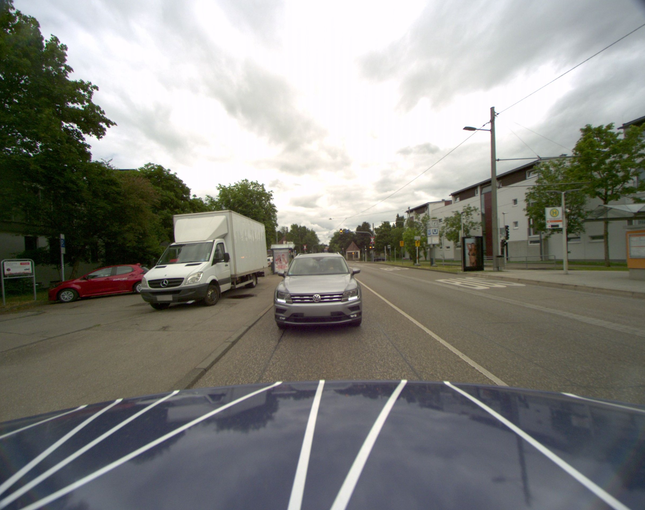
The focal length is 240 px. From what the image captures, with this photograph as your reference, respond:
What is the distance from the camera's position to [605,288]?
27.3ft

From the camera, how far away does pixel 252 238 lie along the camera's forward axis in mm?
11835

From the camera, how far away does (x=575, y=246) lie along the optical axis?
2373 centimetres

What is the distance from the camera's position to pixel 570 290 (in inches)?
339

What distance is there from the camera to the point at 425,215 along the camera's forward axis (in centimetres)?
4582

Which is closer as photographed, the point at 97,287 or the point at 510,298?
the point at 510,298

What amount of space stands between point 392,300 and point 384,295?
1.31m

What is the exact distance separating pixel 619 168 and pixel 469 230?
1858 cm

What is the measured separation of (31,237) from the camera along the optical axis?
15930 millimetres

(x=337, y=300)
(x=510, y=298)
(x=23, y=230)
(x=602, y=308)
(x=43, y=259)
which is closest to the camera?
(x=337, y=300)

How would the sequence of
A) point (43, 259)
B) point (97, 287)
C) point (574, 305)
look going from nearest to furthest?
point (574, 305) < point (97, 287) < point (43, 259)

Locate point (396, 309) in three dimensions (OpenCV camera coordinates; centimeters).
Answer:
(222, 164, 723)

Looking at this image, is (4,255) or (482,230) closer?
(4,255)

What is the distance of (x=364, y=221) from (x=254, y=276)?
69.0 meters

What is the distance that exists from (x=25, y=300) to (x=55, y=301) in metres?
2.91

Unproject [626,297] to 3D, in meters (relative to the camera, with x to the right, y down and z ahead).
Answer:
(8.81, 1.24, 7.02)

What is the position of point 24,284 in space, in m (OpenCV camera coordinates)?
(-15.46, 1.51, 12.56)

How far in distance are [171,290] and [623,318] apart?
1138cm

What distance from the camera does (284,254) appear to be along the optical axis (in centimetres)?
2153

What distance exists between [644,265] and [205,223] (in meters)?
15.7

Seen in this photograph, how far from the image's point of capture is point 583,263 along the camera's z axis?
20.8 m

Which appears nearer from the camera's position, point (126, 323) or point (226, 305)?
point (126, 323)

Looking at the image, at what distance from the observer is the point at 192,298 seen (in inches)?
275
